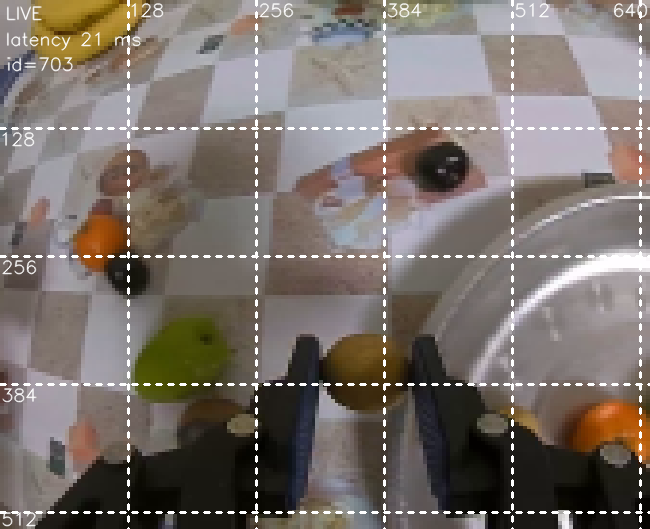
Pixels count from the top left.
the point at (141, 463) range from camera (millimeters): 68
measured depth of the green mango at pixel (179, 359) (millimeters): 184
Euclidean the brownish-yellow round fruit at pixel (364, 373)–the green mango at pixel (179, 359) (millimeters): 108
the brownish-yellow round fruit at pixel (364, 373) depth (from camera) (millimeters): 113
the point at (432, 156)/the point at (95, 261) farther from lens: point at (95, 261)
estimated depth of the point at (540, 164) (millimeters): 199
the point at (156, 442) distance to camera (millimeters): 204
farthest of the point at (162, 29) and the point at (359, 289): point at (162, 29)
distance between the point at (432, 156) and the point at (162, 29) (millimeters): 321
